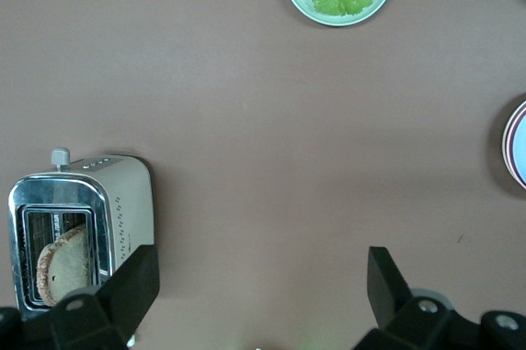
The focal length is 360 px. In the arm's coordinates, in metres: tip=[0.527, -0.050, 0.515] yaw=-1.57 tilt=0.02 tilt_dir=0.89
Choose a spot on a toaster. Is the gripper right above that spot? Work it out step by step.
Toaster: at (101, 193)
Going straight down, the gripper lands at: (284, 145)
Gap right in the picture ≈ -0.267 m
Gap up in the picture ≈ -0.049 m
Picture right, in the arm's axes = (cos(yaw), sin(yaw)) = (cos(-1.57), sin(-1.57)) = (0.001, -1.000)
Picture up, in the arm's axes = (-sin(yaw), cos(yaw)) = (1.000, 0.001)
Move = gap right × picture right + gap up × picture up = -0.267 × (0.001, -1.000) + (-0.049) × (1.000, 0.001) = (-0.049, 0.267) m
Goal = tip + move = (0.527, -0.050) + (-0.049, 0.267) = (0.478, 0.217) m
Length of the move = √((-0.049)² + 0.267²) = 0.271 m
Lined up (within 0.02 m)? 0.271 ≥ 0.02, so no
